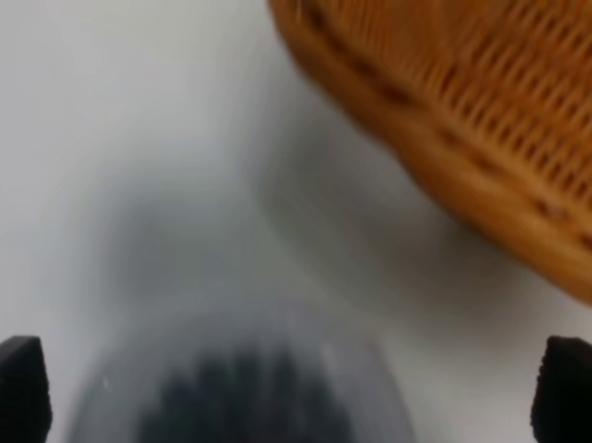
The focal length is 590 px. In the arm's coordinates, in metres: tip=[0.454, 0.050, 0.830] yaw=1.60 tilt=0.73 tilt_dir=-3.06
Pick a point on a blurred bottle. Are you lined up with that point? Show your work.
Blurred bottle: at (242, 390)
Going straight down, the gripper lands at: (292, 406)
Gap right in the picture ≈ -0.018 m
Gap up in the picture ≈ 0.006 m
Picture right, in the arm's axes = (cos(yaw), sin(yaw)) = (cos(1.60), sin(1.60)) = (-0.029, 1.000)
Picture up, in the arm's axes = (-sin(yaw), cos(yaw)) = (-1.000, -0.029)
Move = gap right * picture right + gap up * picture up = -0.018 * (-0.029, 1.000) + 0.006 * (-1.000, -0.029) = (-0.005, -0.018) m
New position = tip + move = (0.454, 0.050) + (-0.005, -0.018) = (0.449, 0.032) m
Distance to move = sqrt((-0.005)^2 + (-0.018)^2) = 0.019 m
Lined up (within 0.02 m)? 0.019 < 0.02, so yes
